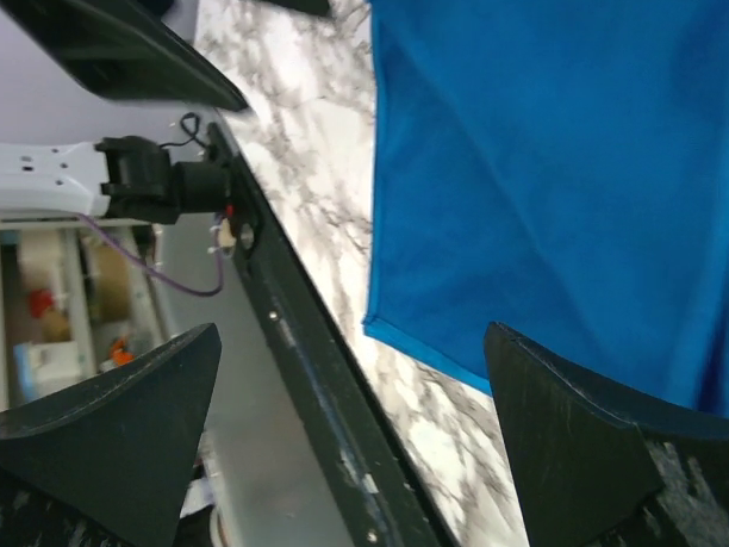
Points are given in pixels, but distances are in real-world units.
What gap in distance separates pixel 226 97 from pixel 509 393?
5.53 inches

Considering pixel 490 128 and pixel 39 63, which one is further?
pixel 39 63

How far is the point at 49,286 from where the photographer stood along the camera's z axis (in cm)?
241.6

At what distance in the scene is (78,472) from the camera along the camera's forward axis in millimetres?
78

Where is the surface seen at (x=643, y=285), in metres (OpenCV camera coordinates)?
(0.116, 0.005, 0.192)

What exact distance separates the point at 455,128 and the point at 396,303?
0.128 meters

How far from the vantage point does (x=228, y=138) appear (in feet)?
1.924

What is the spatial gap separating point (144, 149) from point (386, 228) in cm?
32.7

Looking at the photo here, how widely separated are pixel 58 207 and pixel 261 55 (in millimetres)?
257

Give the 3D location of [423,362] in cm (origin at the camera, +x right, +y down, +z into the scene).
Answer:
(4.0, 6.0, 31.4)

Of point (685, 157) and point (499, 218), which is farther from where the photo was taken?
point (499, 218)

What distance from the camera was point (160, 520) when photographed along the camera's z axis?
0.351 ft

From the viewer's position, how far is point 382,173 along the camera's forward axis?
330 millimetres

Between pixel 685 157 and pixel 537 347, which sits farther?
pixel 685 157

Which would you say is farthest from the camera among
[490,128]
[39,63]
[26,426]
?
[39,63]

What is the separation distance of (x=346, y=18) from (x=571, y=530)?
0.362 meters

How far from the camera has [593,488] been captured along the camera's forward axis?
0.254ft

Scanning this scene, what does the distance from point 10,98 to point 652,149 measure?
0.818 metres

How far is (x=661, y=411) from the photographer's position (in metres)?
0.077

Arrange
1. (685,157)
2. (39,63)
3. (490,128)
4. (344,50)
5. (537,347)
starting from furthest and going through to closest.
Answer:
(39,63), (344,50), (490,128), (685,157), (537,347)

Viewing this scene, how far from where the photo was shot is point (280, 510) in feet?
1.902

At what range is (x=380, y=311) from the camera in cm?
35.0

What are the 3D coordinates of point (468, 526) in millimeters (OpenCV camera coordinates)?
(68, 164, 301)
